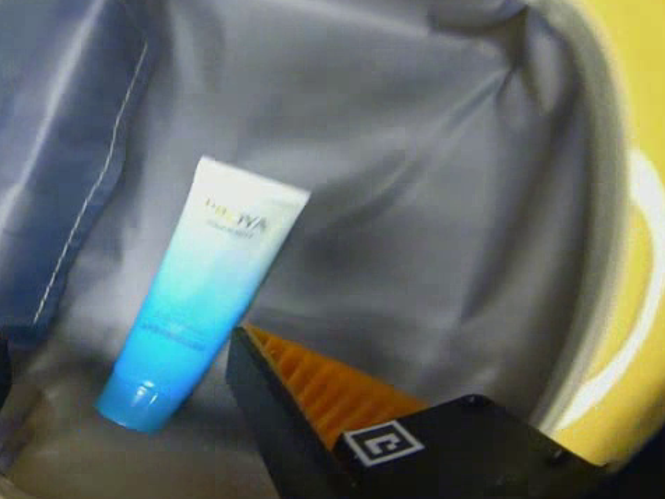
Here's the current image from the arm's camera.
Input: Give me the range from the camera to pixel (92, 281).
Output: Approximately 5.8 inches
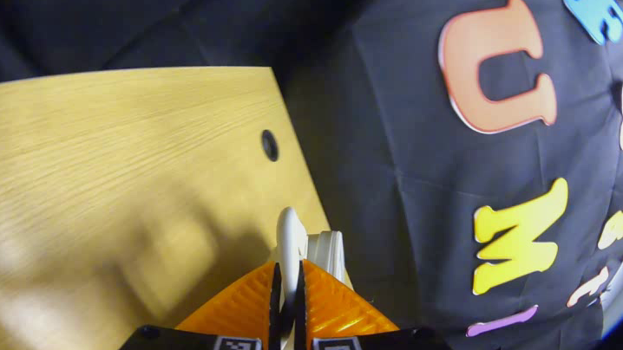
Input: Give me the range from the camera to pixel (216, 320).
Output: Approximately 3.2 inches
